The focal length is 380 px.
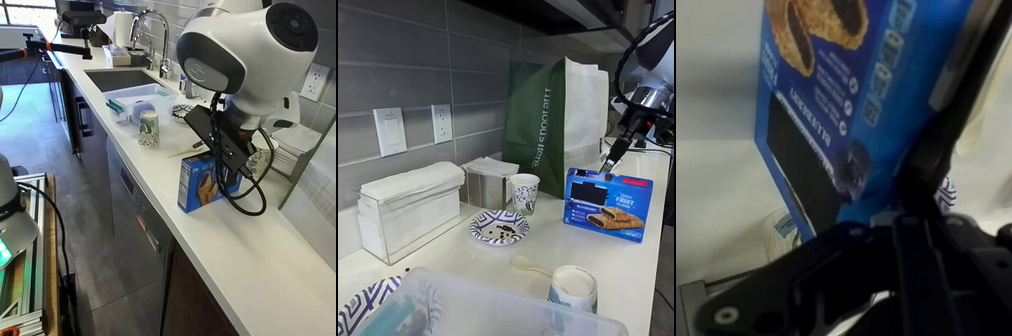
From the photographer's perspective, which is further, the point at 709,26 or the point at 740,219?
the point at 740,219

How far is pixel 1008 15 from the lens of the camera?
0.340 ft

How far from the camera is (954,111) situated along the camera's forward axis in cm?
12.5

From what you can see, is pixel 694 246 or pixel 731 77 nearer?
pixel 731 77

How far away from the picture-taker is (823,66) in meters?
0.166

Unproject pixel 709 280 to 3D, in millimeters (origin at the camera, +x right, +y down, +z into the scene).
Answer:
(-145, 120, 412)

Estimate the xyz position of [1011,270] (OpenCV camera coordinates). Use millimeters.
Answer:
(41, 25, 95)

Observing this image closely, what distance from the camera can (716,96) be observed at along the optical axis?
0.881ft

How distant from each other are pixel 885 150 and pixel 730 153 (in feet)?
0.652

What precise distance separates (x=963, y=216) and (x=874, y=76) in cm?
5.7

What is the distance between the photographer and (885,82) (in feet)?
0.422

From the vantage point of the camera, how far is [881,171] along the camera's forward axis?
146 millimetres

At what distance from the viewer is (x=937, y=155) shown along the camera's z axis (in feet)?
0.442

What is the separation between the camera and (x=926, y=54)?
11.6 centimetres

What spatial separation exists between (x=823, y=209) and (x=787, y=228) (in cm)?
19.4

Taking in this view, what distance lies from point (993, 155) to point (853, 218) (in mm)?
382

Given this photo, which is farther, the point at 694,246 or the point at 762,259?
the point at 762,259

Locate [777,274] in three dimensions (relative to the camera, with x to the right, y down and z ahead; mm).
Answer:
(-17, 28, 99)

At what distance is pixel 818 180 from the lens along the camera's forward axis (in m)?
0.187

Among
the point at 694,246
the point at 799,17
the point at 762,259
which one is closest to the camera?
the point at 799,17

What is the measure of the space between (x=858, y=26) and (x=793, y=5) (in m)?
0.066

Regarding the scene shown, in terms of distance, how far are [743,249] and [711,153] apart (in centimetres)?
14.1

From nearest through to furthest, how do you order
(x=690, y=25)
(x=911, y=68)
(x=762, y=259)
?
(x=911, y=68) < (x=690, y=25) < (x=762, y=259)
